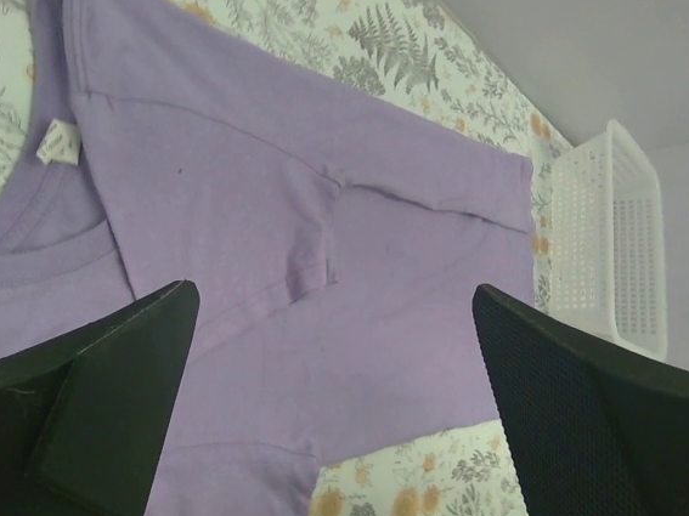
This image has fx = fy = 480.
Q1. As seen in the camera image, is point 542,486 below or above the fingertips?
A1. Below.

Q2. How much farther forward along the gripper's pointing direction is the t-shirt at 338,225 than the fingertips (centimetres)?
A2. 21.1 cm.

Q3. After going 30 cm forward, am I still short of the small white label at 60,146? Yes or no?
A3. No.

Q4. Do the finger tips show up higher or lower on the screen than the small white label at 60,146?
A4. Lower.

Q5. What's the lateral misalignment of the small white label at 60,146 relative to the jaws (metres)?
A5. 0.166 m left.

